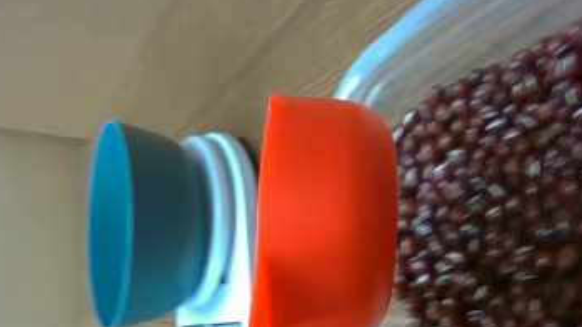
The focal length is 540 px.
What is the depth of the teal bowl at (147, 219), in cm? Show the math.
Actual span ≈ 13.7 cm
Edge pixels: (148, 132), (148, 319)
Apparent span = 319 - 132 = 187 px
Depth = focal length * actual span / apparent span = 540 * 13.7 / 187 = 39.6 cm
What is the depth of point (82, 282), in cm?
113.1
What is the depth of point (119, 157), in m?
0.472
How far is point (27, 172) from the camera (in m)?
1.122
